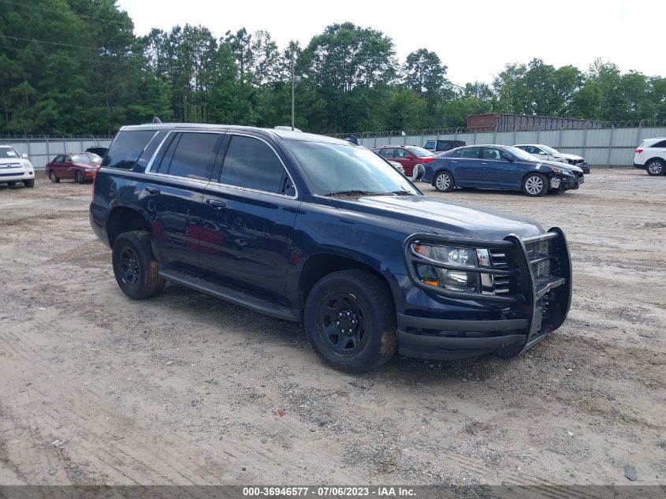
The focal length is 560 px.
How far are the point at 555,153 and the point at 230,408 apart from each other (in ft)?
80.2

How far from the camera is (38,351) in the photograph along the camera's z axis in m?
4.92

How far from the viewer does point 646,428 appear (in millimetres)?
3650

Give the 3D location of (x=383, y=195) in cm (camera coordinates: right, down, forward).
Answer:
(46, -50, 514)

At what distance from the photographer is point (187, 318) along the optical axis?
5824 mm

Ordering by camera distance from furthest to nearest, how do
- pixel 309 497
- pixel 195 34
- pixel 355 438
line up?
pixel 195 34, pixel 355 438, pixel 309 497

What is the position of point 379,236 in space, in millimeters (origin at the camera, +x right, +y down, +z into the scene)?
(343, -93, 4109)

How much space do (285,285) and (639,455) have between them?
2766 millimetres

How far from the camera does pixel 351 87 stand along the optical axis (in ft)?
249

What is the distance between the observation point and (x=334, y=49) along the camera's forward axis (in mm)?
74875

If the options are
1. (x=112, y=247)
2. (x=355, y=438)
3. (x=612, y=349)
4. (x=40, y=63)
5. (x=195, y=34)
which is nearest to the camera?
(x=355, y=438)

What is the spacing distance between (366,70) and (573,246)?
71.0 m

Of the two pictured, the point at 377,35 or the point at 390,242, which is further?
the point at 377,35

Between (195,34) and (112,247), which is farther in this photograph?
(195,34)

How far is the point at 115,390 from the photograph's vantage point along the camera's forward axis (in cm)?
416

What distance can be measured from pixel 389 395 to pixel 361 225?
1280 millimetres

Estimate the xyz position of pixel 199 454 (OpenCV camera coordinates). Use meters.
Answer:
(-0.80, 1.23, 3.34)

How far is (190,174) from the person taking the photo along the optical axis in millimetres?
5699

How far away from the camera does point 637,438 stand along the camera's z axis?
11.6 feet

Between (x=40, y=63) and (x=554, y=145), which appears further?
(x=40, y=63)

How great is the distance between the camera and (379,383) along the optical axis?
4.29 m

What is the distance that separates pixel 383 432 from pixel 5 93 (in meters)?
58.1

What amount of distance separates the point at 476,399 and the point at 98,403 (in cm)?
271
